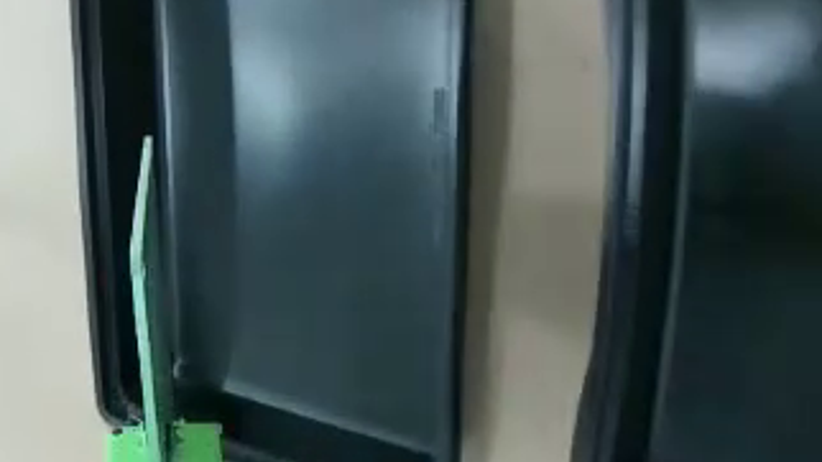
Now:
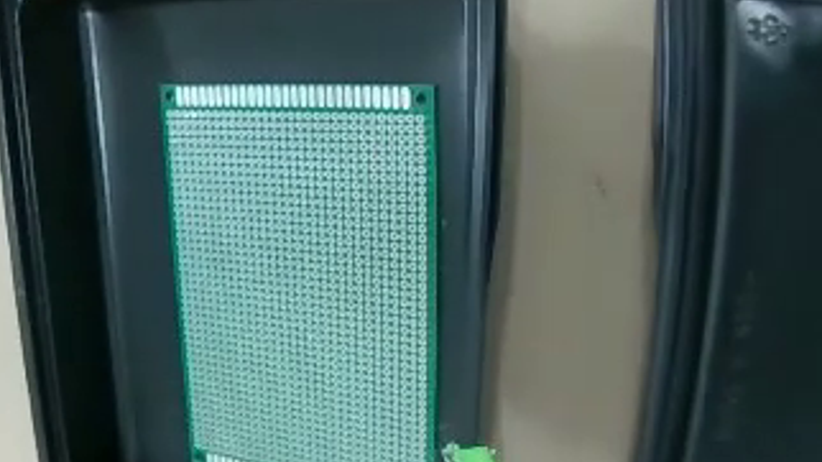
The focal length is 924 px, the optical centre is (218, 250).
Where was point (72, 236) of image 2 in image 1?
[131, 117]
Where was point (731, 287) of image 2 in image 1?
[700, 153]
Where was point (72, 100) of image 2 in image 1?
out of view
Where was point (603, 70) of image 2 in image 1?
out of view
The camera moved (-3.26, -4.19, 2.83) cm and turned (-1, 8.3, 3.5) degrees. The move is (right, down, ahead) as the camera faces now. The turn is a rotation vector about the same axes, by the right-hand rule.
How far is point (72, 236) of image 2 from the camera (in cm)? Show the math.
In image 1: (131, 117)
Lens distortion: small
Corrected for the turn = (131, 117) rotated by (1, -8.3, -3.5) degrees = (-16, 107)
Disparity in y = 107 − 236 = -129 px
Pixels from centre = 107 − 250 = -143 px
Depth = (focal length × move down − pixels from centre × move ahead) / disparity = (924 × (-4.19) − (-143) × 2.83) / (-129) = (-3871.56 − (-404.69)) / (-129) = -3466.87 / (-129) = 26.9 cm
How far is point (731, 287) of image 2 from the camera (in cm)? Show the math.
In image 1: (700, 153)
Lens distortion: too large to triangulate
Estimated depth ≈ 18.9 cm
